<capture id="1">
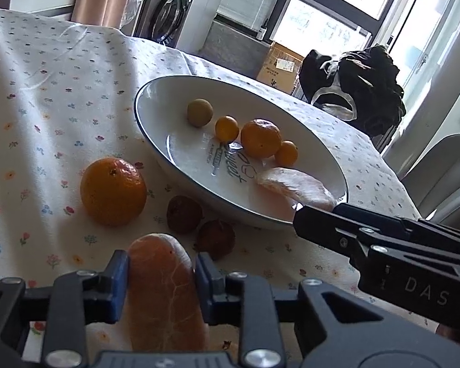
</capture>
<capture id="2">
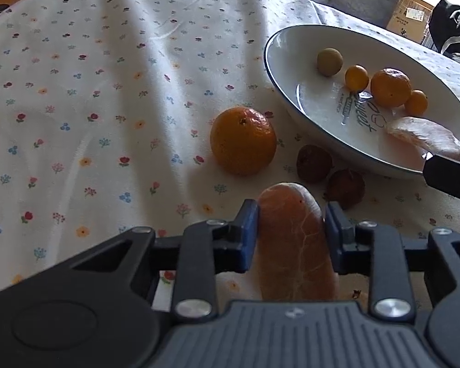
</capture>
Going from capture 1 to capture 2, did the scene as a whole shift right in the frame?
Yes.
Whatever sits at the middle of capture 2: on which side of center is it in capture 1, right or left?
Left.
